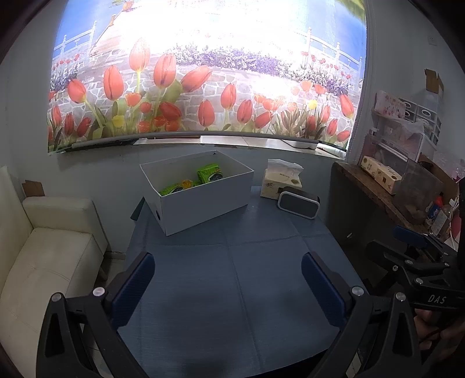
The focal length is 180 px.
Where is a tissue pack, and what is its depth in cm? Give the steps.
Location: (281, 174)
Opposite edges: (263, 176), (301, 184)
Size in the image = sqrt((301 - 263)^2 + (184 - 176)^2) = 39 px
True size ≈ 13.6 cm
Distance from the camera = focal length * true size / size in the image = 180 * 13.6 / 39 = 62.8 cm
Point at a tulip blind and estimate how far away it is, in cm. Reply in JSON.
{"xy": [254, 67], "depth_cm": 51.6}
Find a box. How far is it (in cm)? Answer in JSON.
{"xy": [176, 211], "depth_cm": 41.3}
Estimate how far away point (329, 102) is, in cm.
64.6
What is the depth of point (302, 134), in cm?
73.0
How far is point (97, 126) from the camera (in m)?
0.50
